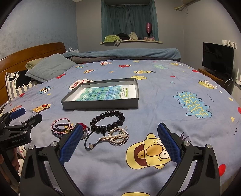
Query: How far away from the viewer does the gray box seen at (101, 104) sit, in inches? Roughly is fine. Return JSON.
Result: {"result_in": 12}
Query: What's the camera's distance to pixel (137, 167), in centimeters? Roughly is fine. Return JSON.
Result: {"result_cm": 14}
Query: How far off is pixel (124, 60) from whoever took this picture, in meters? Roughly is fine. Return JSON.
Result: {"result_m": 1.14}
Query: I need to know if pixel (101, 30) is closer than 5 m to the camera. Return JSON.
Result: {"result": true}
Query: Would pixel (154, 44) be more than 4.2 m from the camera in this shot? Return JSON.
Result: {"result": false}
